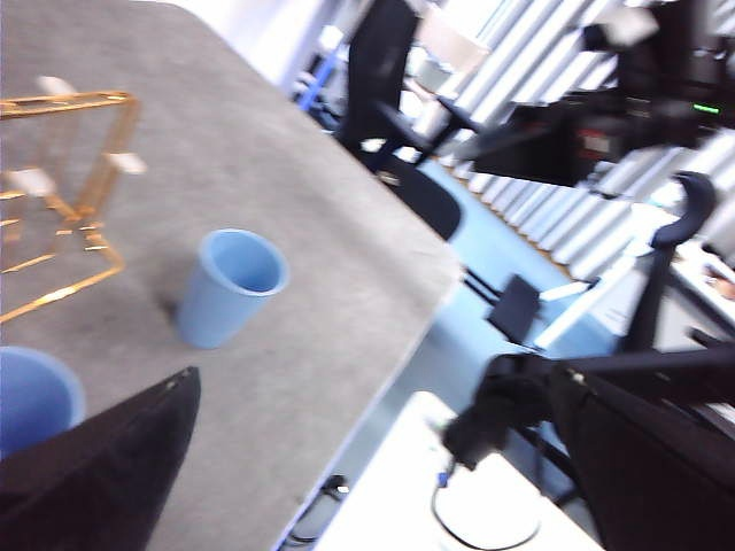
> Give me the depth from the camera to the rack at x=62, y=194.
Measured from the camera, the rack at x=62, y=194 is 56.2 cm away.
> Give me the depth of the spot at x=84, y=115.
Measured from the camera, the spot at x=84, y=115 is 66.3 cm away.
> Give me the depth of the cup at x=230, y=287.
Measured from the camera, the cup at x=230, y=287 is 47.1 cm away.
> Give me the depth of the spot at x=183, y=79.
Measured from the camera, the spot at x=183, y=79 is 85.9 cm away.
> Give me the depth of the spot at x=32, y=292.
Measured from the camera, the spot at x=32, y=292 is 47.3 cm away.
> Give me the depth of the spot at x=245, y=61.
Measured from the camera, the spot at x=245, y=61 is 104.0 cm away.
